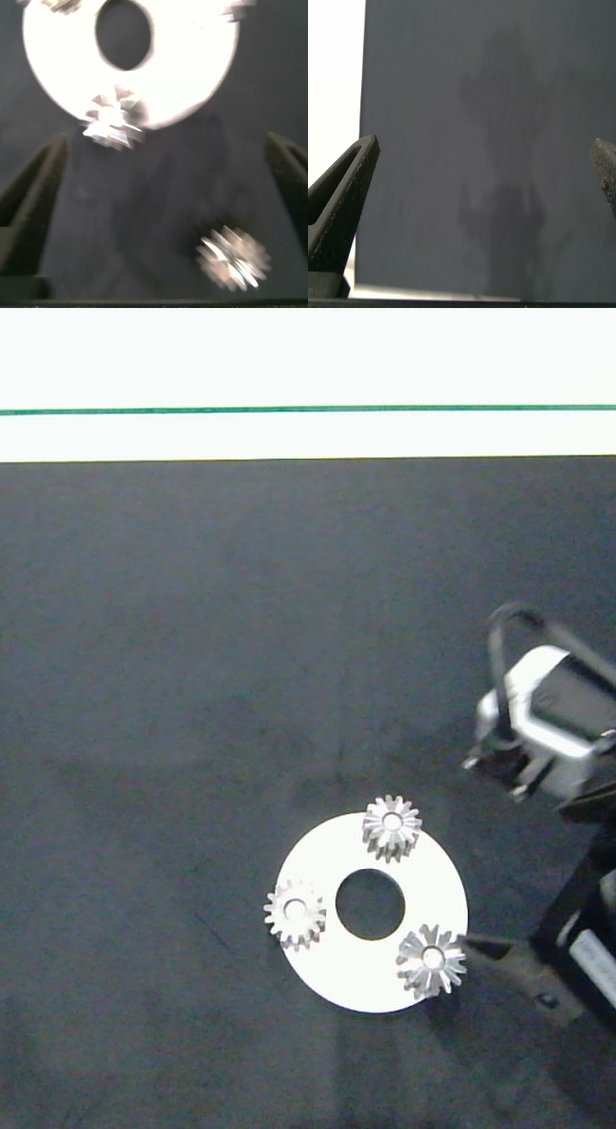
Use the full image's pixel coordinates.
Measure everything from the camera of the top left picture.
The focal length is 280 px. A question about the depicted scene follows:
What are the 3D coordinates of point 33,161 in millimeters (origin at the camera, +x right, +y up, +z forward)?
(-44, -3, 99)

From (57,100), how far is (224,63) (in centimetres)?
13.0

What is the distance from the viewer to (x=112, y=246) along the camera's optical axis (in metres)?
0.254

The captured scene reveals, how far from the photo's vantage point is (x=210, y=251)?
0.255 meters

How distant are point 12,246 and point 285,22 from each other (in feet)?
0.727

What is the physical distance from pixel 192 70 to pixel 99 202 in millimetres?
134

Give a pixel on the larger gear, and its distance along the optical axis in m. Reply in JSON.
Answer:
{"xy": [232, 256], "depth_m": 0.248}

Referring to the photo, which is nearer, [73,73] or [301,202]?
[301,202]

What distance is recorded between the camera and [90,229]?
24.9cm

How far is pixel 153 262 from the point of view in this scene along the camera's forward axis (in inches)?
10.18

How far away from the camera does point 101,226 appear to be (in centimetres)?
24.8

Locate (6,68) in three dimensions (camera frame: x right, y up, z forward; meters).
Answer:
(-0.114, 0.066, 0.208)

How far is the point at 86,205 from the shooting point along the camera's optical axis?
242 millimetres

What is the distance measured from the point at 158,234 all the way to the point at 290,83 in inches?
6.46

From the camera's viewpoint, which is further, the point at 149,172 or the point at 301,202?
the point at 149,172

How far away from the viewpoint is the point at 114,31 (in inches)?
7.94

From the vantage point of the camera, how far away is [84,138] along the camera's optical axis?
0.738 ft

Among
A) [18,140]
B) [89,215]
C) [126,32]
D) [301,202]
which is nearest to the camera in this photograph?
[301,202]
